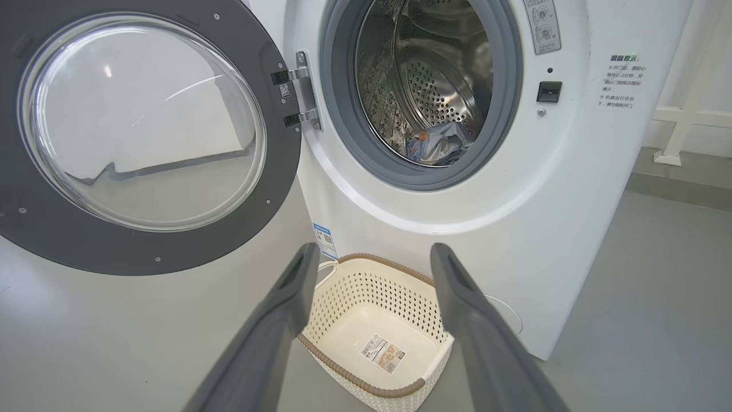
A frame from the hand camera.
Give me the depth of the drum @ (434, 80). Roughly is fine.
Answer:
69 centimetres
Depth to the surface at (632, 356), please. Roughly is fine.
Answer:
45 centimetres
Distance from camera to the blue printed clothes @ (438, 142): does it exceed 140 centimetres?
Answer:
no
Given the surface at (506, 62) and the surface at (432, 314), return the one closer to the camera.
Answer:
the surface at (506, 62)
